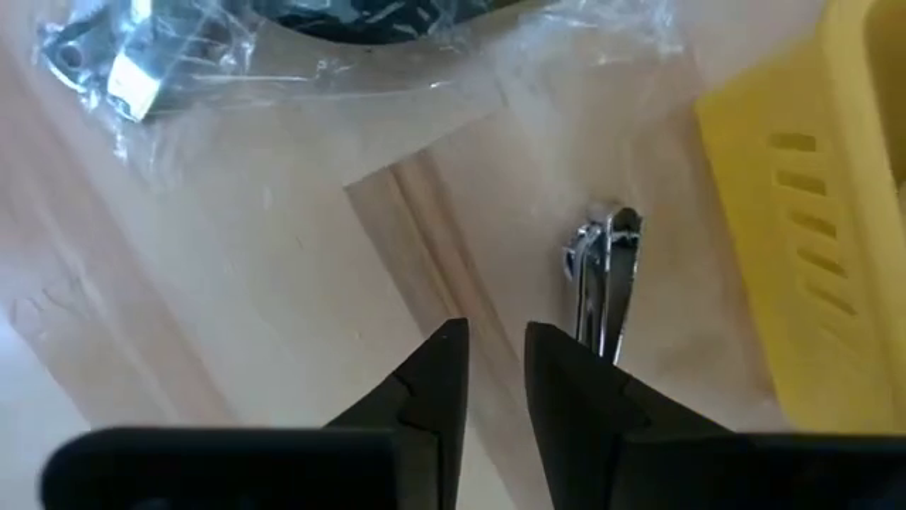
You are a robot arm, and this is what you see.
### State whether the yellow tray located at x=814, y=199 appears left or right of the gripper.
right

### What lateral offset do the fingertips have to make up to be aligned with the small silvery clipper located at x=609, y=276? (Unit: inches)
1.1 inches right

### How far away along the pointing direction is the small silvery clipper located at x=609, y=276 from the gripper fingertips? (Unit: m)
0.010 metres

